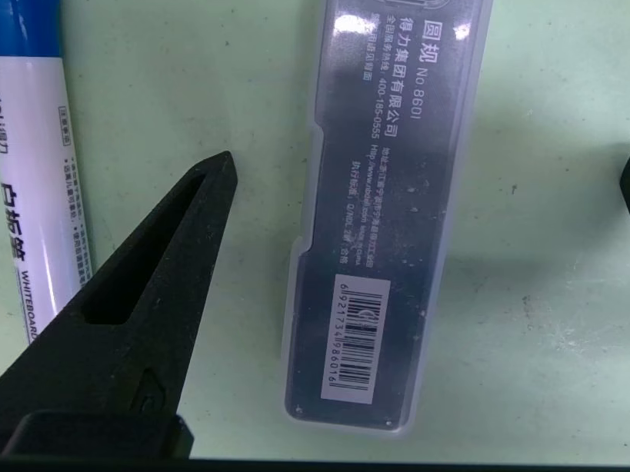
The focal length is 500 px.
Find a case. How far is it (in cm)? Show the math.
Pixel: (386, 226)
Edge pixels: (310, 161), (456, 178)
Size in pixels = √((456 − 310)² + (178 − 161)²) = 147 px
Real size ≈ 3.2 cm
Distance = focal length × real size / size in pixels = 500 × 3.2 / 147 = 10.9 cm
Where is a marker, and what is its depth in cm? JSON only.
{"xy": [28, 148], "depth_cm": 10.8}
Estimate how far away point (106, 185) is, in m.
0.125
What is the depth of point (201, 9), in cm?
11.4
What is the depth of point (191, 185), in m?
0.107
